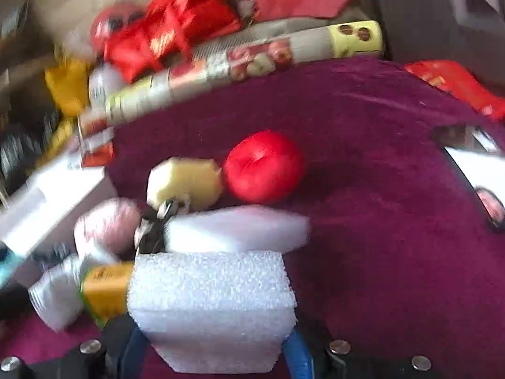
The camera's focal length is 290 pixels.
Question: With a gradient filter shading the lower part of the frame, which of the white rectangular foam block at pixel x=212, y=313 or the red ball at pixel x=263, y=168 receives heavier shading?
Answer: the white rectangular foam block

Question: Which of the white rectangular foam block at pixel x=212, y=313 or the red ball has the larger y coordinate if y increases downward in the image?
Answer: the white rectangular foam block

